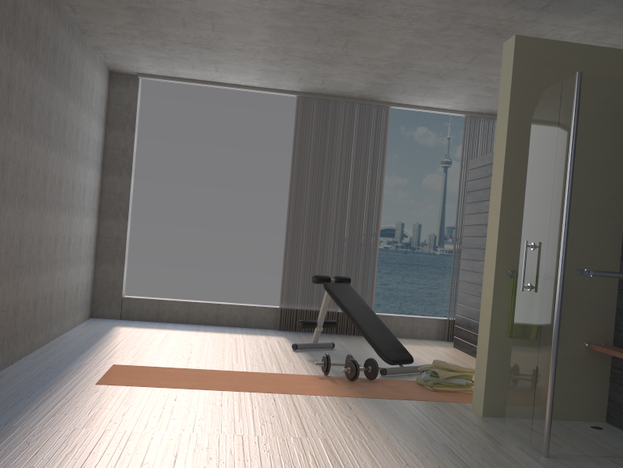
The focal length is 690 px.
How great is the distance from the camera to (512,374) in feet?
13.5

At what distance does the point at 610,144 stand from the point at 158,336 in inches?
186

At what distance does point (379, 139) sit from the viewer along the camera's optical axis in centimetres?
817

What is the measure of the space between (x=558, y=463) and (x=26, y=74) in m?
4.20

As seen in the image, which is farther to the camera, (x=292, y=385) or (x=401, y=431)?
(x=292, y=385)

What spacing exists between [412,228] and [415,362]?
31846 mm

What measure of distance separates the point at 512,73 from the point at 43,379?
3.69 meters

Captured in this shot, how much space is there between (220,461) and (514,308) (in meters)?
2.22

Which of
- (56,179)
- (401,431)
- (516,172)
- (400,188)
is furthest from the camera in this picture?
(400,188)

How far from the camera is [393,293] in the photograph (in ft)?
125

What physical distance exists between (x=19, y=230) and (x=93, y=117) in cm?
252

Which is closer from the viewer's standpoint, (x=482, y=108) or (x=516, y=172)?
(x=516, y=172)

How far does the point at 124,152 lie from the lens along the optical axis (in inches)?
310

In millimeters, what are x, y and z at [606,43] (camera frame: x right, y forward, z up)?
(2270, 5283, 1466)

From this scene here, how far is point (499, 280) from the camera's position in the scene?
4.49 m

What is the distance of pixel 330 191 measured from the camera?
26.5 ft

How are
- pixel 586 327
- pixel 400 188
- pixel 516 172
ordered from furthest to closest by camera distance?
pixel 400 188, pixel 516 172, pixel 586 327

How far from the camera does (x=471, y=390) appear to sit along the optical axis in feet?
17.0

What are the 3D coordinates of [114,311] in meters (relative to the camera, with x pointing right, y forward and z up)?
(-2.22, 7.86, -0.88)

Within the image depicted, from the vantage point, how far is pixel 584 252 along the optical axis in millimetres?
3666

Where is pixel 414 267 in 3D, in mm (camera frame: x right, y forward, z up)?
(5667, 37814, -1847)

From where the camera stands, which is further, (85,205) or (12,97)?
(85,205)

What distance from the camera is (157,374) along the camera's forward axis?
198 inches
